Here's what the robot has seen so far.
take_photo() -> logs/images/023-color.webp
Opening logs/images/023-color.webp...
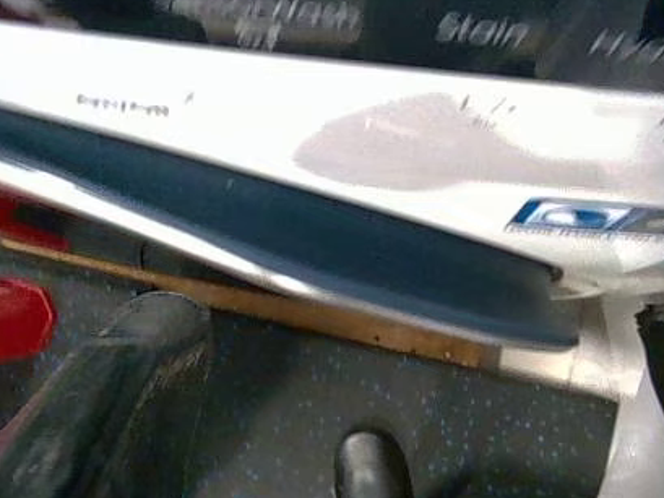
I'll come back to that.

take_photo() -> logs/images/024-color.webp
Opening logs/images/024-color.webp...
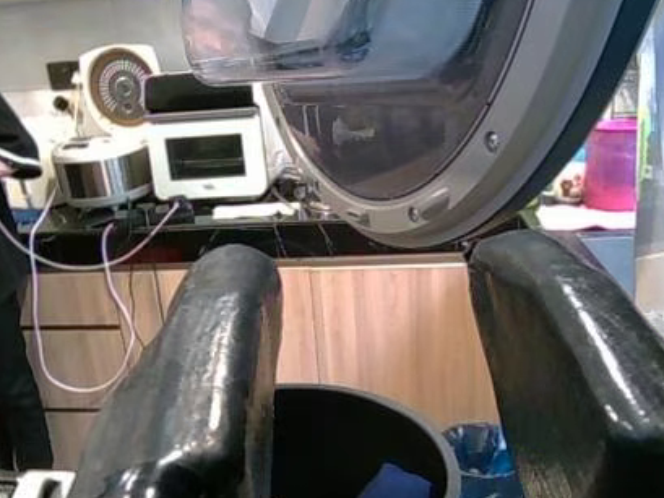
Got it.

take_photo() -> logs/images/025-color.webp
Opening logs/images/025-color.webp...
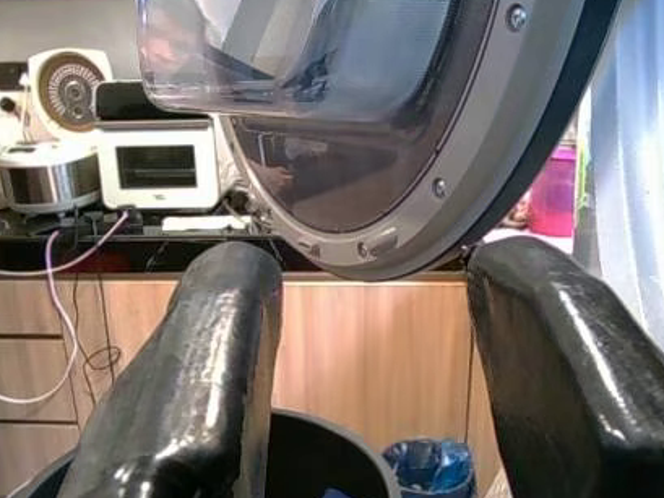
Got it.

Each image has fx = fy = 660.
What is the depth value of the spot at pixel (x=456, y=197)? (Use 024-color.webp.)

35.4 centimeters.

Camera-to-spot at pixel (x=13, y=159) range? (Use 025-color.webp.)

123.7 centimeters.

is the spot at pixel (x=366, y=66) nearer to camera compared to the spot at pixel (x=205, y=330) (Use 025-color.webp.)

No.

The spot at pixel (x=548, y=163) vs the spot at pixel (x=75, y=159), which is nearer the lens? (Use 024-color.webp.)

The spot at pixel (x=548, y=163).

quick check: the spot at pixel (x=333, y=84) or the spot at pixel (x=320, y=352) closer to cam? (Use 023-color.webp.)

The spot at pixel (x=333, y=84).

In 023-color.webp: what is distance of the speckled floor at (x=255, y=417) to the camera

63.2 centimeters.

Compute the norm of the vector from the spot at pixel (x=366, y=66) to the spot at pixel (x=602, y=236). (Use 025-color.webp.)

13.7 centimeters.

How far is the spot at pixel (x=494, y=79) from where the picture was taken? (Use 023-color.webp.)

9.8 centimeters.

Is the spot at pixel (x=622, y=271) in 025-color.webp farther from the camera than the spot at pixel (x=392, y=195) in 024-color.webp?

No.

